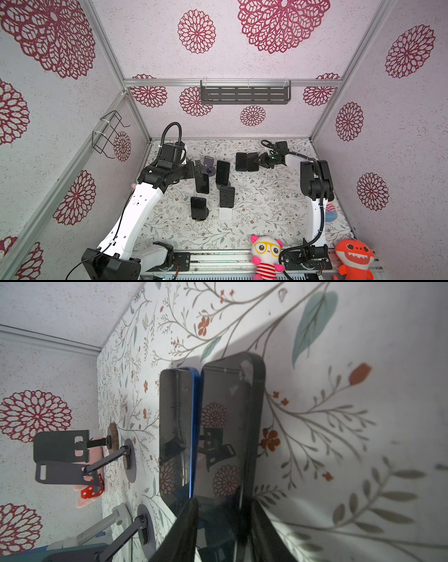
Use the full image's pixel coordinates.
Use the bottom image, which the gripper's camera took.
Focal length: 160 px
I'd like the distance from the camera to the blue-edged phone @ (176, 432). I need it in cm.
15.9cm.

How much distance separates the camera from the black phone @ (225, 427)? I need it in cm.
10.2cm from the camera.

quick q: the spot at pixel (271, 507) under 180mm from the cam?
Yes

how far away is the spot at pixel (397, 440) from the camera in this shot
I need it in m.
It's 0.059m away.

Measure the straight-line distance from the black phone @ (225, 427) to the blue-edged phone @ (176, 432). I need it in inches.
Best guess: 2.9in.

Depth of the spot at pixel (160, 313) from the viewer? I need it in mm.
It's about 195mm away.

